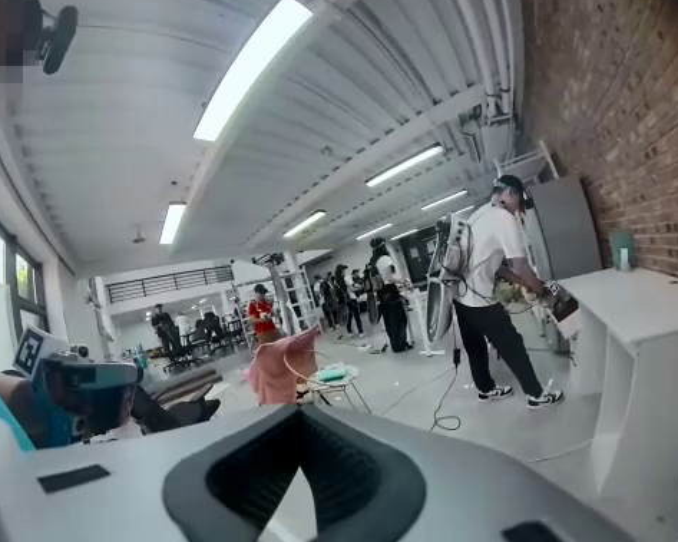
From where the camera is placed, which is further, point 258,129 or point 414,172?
point 414,172

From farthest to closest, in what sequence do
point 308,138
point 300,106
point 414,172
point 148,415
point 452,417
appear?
point 414,172 > point 308,138 > point 300,106 > point 452,417 > point 148,415

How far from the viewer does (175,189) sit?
229.7 cm

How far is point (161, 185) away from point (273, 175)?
1501 mm

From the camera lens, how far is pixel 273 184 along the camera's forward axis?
3175 mm

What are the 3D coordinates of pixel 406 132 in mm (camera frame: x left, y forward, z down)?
(-924, 2716, -1828)

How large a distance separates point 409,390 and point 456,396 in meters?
0.458

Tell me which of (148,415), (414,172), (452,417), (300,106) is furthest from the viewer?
(414,172)

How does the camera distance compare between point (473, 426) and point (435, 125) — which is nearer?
point (473, 426)

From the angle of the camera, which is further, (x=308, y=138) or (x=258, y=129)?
(x=308, y=138)

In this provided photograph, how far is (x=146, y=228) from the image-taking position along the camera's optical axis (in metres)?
2.723

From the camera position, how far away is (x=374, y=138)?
286.8 centimetres

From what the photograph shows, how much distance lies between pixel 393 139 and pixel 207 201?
2.786m

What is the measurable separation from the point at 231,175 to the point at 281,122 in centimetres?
100.2

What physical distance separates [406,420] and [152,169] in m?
3.452

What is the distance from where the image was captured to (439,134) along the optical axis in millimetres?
3065

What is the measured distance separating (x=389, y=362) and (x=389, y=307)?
0.738 m

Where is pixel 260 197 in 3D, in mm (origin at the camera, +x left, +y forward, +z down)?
(1262, 3411, -1251)

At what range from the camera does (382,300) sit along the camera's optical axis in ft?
10.001

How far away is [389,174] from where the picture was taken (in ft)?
10.470

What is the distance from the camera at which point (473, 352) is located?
1417mm

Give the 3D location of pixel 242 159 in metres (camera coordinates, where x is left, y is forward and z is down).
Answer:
(1.111, 2.389, -1.387)

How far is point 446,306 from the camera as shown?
1350 millimetres
